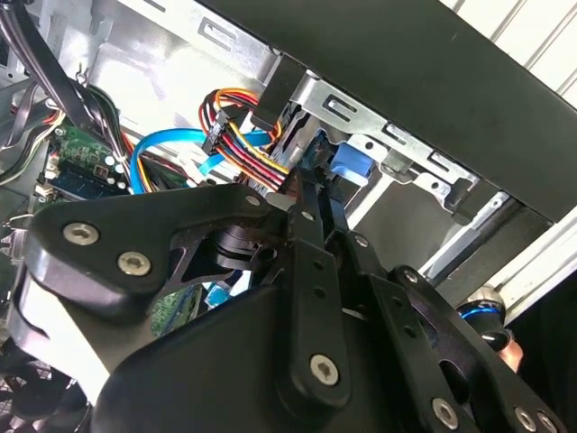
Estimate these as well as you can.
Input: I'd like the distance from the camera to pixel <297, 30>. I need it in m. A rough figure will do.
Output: Approximately 0.11 m.
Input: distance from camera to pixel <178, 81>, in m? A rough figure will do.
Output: Its depth is about 0.28 m.
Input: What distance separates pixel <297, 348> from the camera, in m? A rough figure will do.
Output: 0.06 m from the camera.
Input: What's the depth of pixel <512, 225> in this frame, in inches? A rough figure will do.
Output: The camera is 6 in from pixel <512, 225>.
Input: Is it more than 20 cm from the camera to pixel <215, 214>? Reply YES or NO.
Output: NO.
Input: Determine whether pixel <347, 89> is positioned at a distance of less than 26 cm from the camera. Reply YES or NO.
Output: YES.
